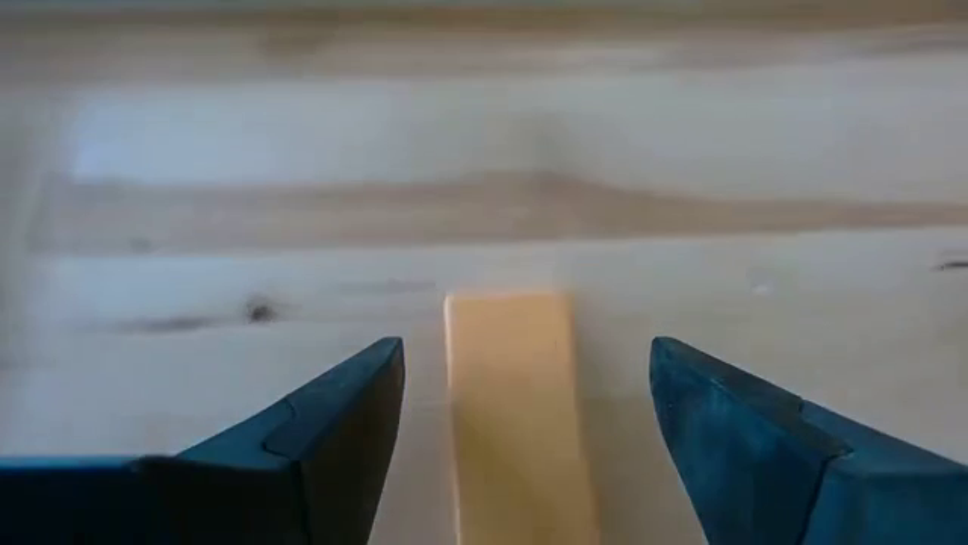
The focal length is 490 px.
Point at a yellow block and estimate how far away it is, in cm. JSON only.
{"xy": [525, 500], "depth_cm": 11.2}
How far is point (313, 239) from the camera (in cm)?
14.3
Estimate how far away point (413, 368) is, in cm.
13.2
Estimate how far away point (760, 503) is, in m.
0.071
